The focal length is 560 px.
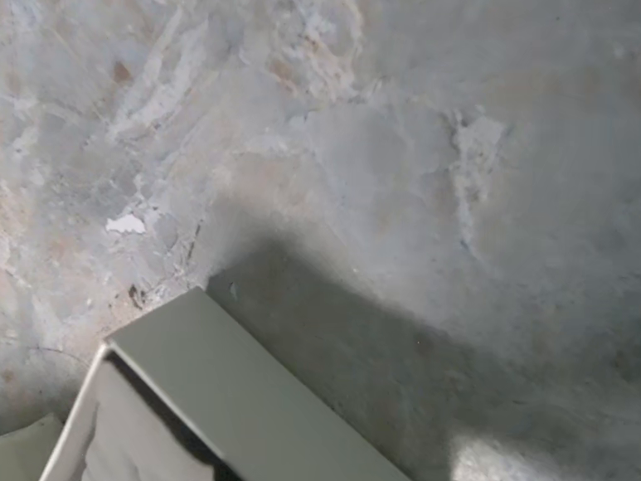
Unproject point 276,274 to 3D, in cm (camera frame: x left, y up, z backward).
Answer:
(1.0, -0.7, -12.3)

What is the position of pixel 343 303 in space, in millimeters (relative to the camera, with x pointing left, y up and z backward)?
(-4, -13, -120)

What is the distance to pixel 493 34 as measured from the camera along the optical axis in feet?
0.341

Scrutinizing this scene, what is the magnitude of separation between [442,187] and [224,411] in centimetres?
5.7

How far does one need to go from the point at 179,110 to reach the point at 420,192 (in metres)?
0.055

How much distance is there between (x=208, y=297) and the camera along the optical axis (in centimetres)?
12.8

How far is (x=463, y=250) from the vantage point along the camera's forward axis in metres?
0.111

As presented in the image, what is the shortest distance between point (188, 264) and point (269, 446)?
0.047 m

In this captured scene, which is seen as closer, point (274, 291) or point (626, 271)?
point (626, 271)

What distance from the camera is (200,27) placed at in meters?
0.120

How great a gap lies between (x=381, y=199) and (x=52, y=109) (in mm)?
84

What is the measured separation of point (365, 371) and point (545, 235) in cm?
4.3

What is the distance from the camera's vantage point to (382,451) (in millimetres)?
122

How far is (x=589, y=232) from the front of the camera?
104 millimetres

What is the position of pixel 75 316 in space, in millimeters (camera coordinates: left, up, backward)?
(66, -19, -144)

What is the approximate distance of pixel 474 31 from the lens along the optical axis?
0.343 ft

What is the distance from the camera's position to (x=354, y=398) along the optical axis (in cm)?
12.2

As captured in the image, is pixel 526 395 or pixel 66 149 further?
pixel 66 149

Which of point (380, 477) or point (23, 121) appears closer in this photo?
point (380, 477)

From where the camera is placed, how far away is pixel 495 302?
4.35 inches

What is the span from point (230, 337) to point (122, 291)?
0.036 m
